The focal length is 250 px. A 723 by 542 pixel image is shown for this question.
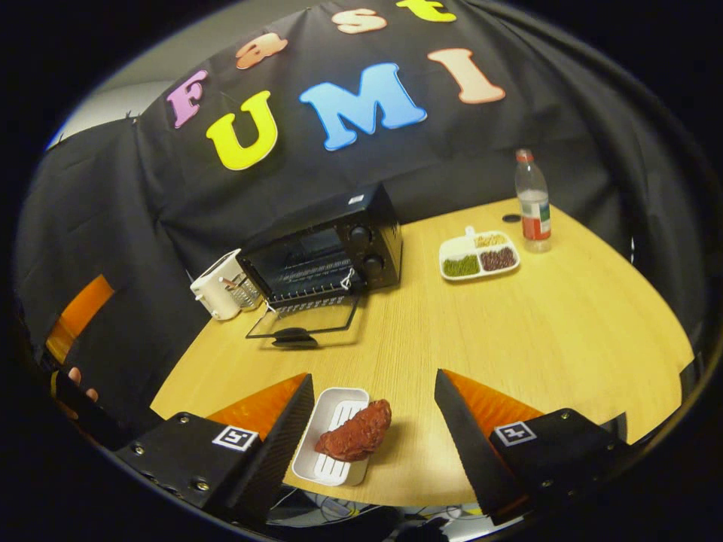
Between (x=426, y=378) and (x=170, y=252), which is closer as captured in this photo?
(x=426, y=378)

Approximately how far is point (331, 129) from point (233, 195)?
463mm

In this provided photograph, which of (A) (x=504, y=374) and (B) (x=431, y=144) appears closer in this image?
(A) (x=504, y=374)

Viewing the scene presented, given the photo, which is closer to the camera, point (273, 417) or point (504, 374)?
point (273, 417)

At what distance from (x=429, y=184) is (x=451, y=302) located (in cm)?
46.6

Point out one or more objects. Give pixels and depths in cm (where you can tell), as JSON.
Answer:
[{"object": "capped drink bottle", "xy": [533, 201], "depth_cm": 32.1}, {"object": "small white ribbed tray", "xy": [307, 452]}, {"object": "desk", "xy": [564, 331], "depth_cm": 21.5}]

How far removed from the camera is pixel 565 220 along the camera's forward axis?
16.28 inches

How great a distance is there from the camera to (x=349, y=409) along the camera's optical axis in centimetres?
25.0

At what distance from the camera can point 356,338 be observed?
15.08 inches

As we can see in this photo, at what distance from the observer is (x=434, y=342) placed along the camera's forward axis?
0.307m

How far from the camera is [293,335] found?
39.6 centimetres

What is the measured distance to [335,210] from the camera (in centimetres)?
44.5

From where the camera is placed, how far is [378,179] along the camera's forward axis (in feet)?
2.267

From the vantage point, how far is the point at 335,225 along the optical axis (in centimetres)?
39.9

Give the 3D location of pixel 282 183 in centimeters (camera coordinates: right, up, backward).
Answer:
(-27.2, 34.3, -75.0)

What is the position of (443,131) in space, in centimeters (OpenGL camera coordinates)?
(23.5, 46.9, -56.9)

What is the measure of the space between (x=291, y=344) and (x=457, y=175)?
667mm

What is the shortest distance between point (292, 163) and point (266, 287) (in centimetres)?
48.5
